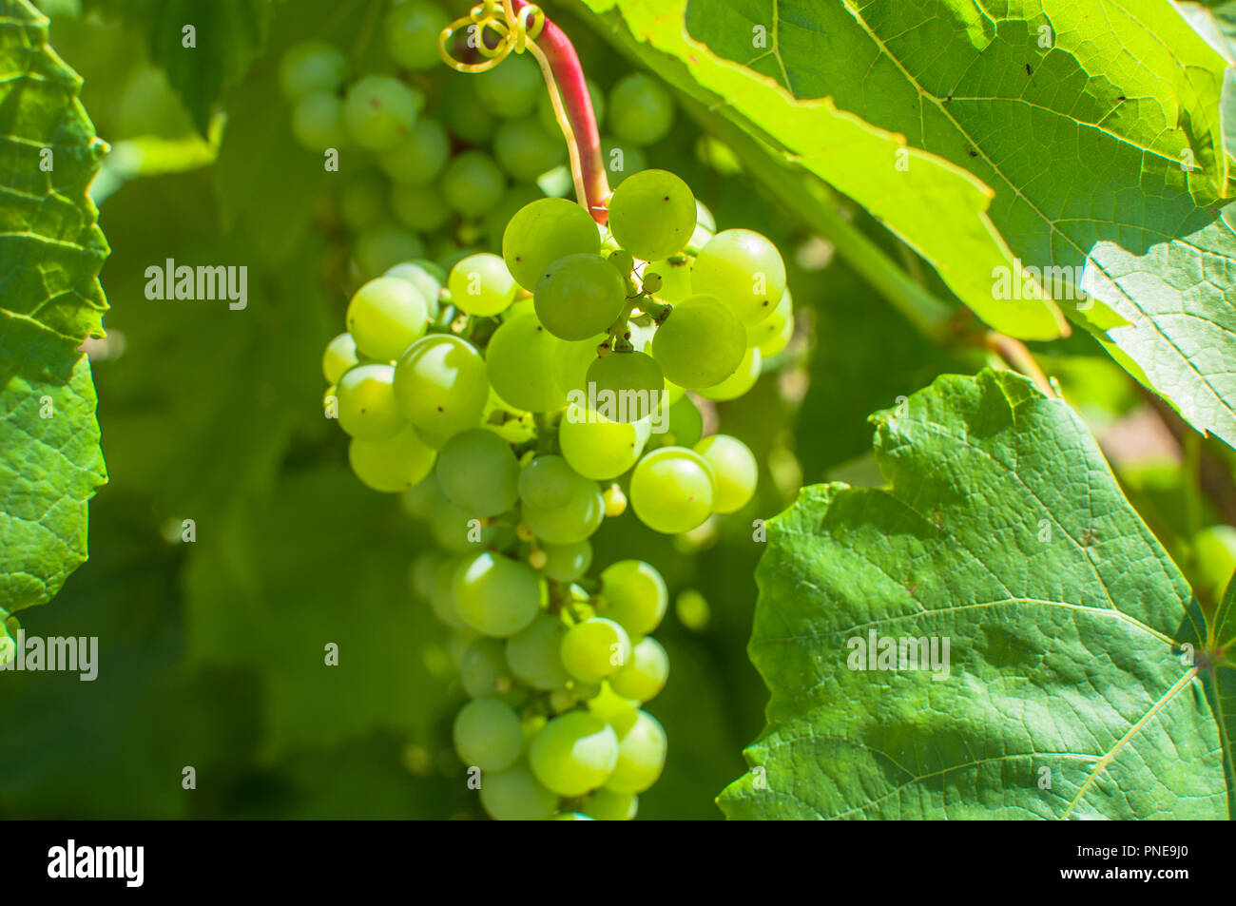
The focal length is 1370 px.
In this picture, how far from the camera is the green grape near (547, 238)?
21.3 cm
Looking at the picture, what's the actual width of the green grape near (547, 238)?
1.5 cm
